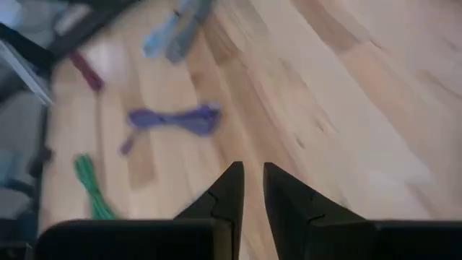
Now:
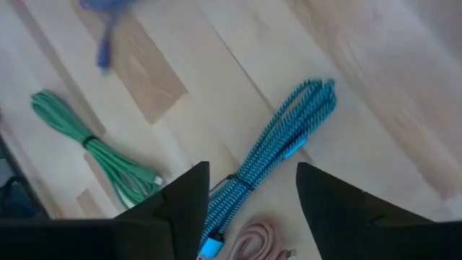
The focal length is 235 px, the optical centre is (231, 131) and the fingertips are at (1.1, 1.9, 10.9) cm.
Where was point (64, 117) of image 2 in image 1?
[88, 173]
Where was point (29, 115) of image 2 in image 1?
[69, 167]
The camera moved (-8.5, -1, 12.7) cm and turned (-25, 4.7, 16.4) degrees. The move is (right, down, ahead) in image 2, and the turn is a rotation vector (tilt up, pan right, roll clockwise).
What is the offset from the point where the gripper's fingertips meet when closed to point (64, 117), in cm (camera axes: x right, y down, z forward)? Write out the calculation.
Same point in image 1: (88, 173)
Lens distortion: small
Corrected for the turn = (88, 173) rotated by (25, -4.7, -16.4) degrees = (67, 113)
Disparity in y = 113 − 117 = -4 px, too small to triangulate
Depth by eye ≈ 21.0 cm
Right of the camera ≈ -15.1 cm
Down from the camera ≈ -1.2 cm
From the fingertips = (right, down, depth) − fingertips = (-15.1, -1.2, 21.0) − (1.1, 1.9, 10.9) = (-16.2, -3.1, 10.1) cm
Between the fingers? no
